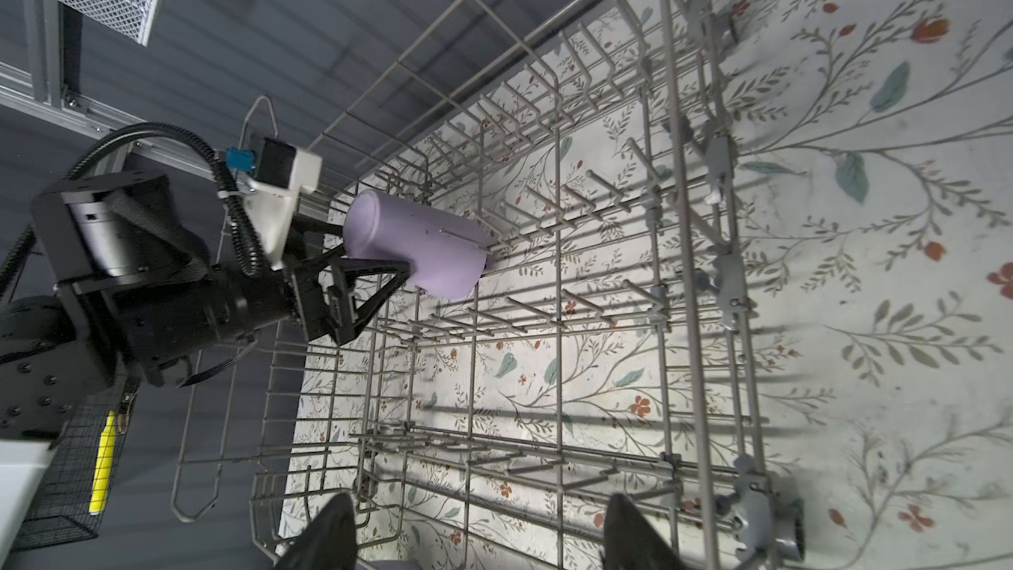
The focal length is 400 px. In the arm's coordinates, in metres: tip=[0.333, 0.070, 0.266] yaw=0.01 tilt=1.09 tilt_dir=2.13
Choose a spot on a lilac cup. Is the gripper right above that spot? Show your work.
Lilac cup: at (422, 245)
Where the gripper would land: (751, 475)
Error right in the picture ≈ -0.201 m
Error up in the picture ≈ 0.186 m
Picture right, in the arm's axes = (cos(yaw), sin(yaw)) = (cos(0.01), sin(0.01)) = (1.000, 0.010)
Picture up, in the arm's axes = (-sin(yaw), cos(yaw)) = (-0.010, 1.000)
Move = error right · picture right + error up · picture up = -0.201 · (1.000, 0.010) + 0.186 · (-0.010, 1.000) = (-0.203, 0.184) m
Target = tip + move = (0.333, 0.070) + (-0.203, 0.184) = (0.130, 0.254) m
Distance to move = √((-0.203)² + 0.184²) = 0.274 m
Lined up (within 0.02 m)? 0.274 ≥ 0.02, so no
